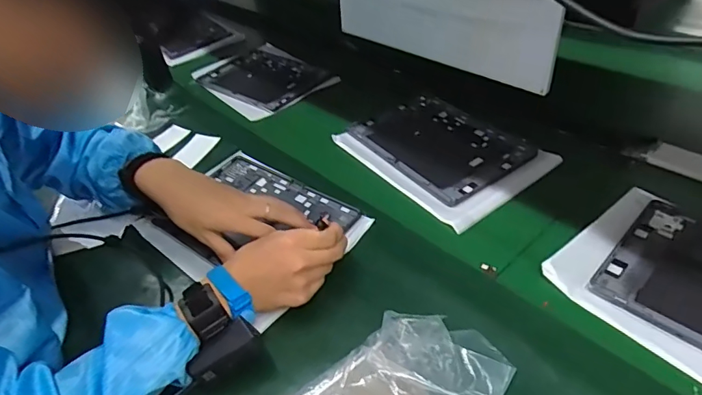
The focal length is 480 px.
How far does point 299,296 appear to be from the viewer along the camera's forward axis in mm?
493

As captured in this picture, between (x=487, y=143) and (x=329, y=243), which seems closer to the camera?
(x=329, y=243)

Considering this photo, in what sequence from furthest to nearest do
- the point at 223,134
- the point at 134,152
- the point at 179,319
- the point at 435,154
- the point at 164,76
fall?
the point at 164,76
the point at 223,134
the point at 435,154
the point at 134,152
the point at 179,319

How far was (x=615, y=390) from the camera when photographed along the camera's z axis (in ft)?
1.348

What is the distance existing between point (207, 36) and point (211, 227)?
2.438 feet

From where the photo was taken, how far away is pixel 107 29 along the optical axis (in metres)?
0.814

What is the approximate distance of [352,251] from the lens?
1.842ft

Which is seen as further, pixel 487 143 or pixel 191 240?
pixel 487 143

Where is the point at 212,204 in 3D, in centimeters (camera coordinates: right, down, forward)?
(-15.9, 0.9, 54.7)

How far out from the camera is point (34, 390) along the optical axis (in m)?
0.396

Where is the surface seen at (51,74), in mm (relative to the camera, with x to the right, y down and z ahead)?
(-407, -167, 646)

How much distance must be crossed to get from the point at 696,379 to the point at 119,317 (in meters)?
0.521

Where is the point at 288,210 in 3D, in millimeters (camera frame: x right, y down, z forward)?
(-78, 17, 596)

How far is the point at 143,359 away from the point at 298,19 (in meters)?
1.399

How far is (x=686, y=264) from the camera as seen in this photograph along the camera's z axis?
19.81 inches

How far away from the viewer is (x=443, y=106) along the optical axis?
2.598 feet

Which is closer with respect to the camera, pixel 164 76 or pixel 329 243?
pixel 329 243

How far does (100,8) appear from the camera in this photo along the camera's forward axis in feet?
2.556

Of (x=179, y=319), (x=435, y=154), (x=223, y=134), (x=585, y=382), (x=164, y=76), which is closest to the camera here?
(x=585, y=382)

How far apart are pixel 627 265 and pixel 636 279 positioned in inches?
0.73

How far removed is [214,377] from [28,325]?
186 millimetres

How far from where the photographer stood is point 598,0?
2.921 feet

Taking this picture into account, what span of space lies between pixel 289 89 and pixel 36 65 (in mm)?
419
